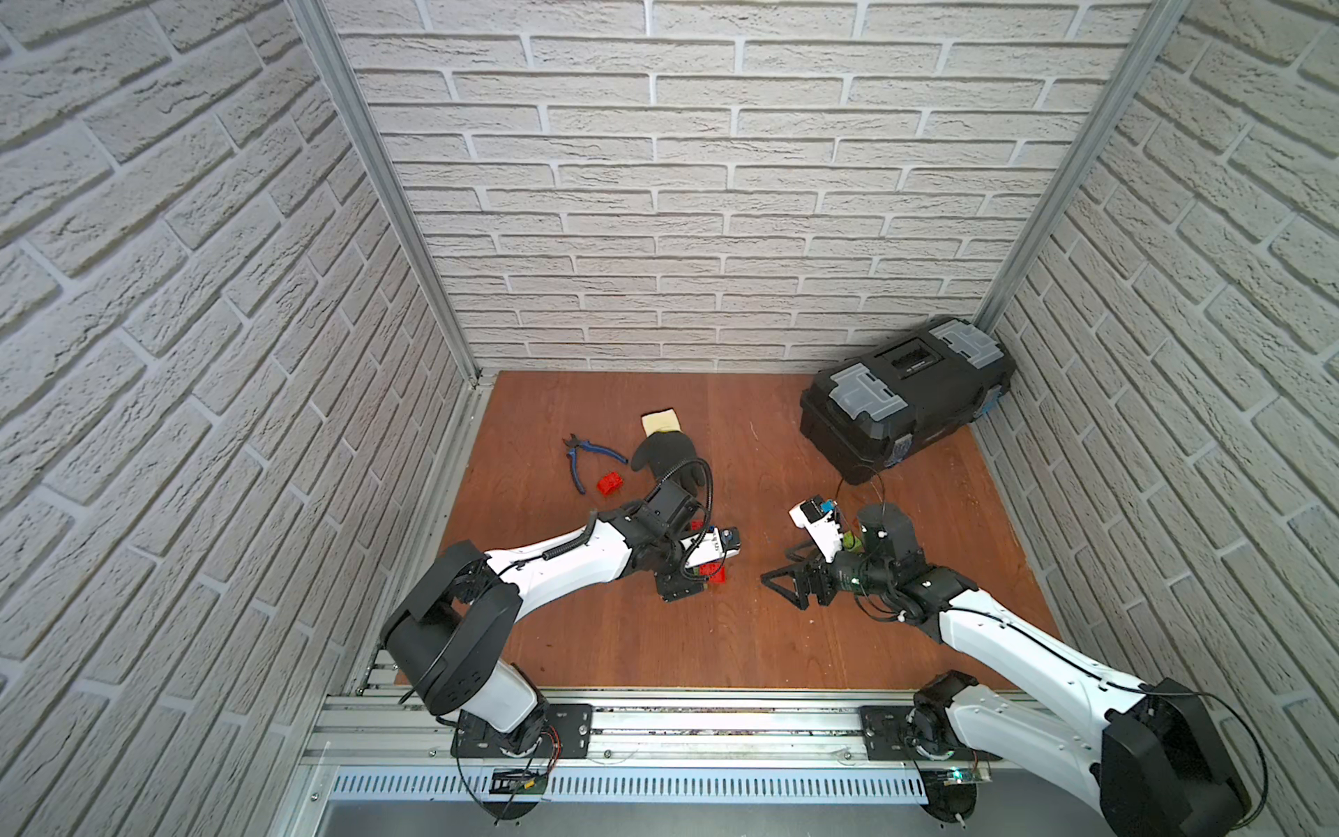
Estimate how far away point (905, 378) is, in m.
0.985
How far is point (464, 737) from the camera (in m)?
0.747
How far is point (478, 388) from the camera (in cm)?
123.3
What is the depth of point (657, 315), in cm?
114.5
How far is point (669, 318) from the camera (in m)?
1.156
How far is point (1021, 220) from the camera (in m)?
0.970
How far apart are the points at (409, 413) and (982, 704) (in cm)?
105.6
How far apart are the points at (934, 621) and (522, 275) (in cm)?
96.2
